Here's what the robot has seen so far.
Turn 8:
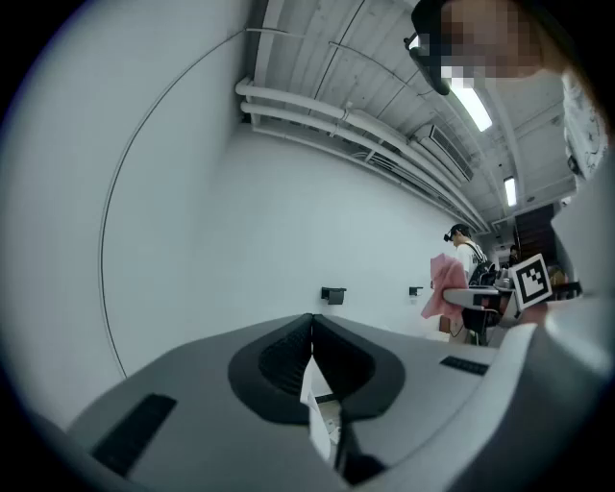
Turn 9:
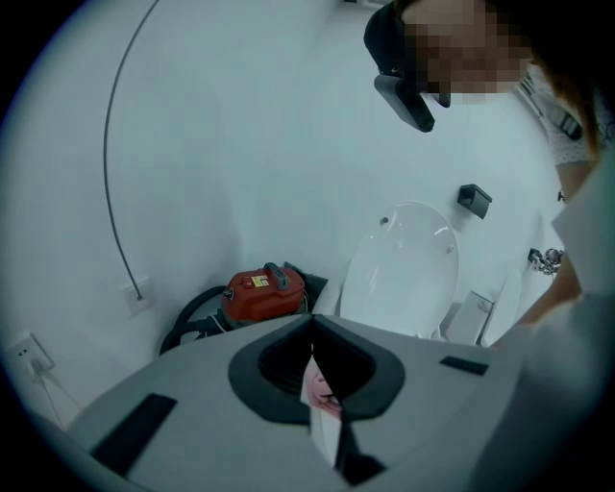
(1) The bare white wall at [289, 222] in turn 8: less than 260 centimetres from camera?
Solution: yes
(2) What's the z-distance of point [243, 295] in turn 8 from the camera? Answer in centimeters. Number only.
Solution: 97.8
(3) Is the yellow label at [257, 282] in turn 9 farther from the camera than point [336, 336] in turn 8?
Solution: yes
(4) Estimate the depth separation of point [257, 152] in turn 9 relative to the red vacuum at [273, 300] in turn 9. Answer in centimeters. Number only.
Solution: 22.2
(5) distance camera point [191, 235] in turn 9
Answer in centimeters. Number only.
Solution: 41.9
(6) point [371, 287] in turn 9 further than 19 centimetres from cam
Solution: yes
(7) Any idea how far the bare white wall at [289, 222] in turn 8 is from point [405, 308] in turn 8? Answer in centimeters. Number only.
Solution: 155.7
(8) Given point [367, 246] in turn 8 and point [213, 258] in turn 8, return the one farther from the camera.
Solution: point [367, 246] in turn 8
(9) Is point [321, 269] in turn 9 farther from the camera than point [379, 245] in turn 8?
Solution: no
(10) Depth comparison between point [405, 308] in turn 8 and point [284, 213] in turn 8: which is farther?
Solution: point [405, 308] in turn 8
